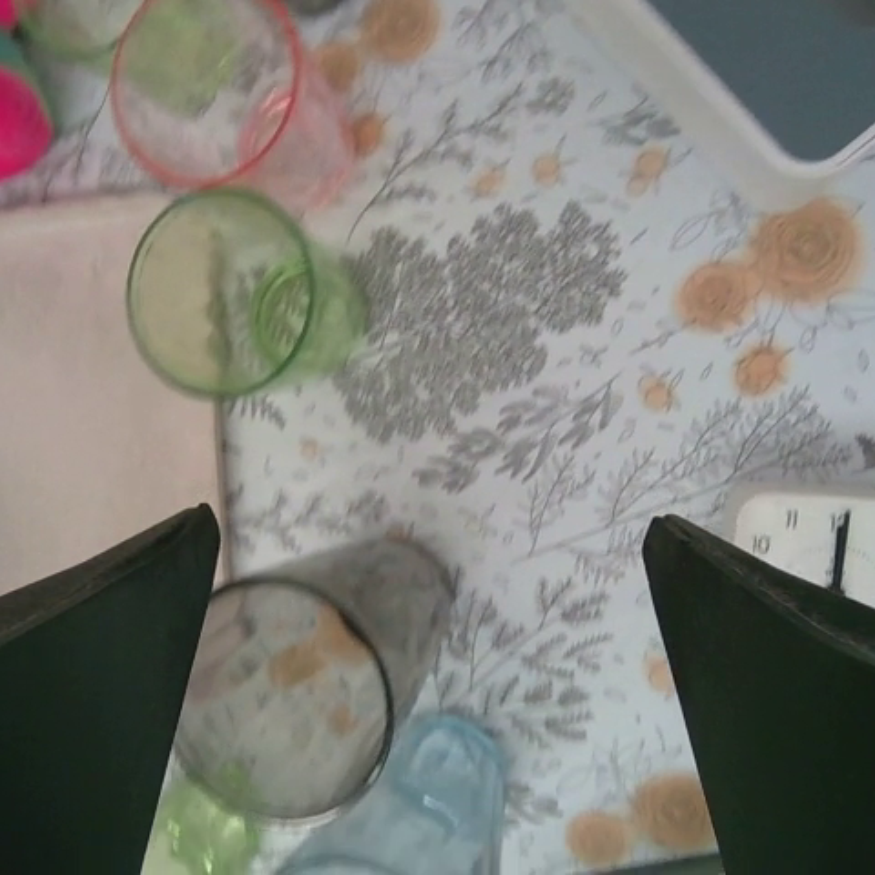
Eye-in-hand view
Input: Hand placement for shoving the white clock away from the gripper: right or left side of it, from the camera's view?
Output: Left.
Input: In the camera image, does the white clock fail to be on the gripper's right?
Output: No.
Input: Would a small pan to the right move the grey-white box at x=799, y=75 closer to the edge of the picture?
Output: No.
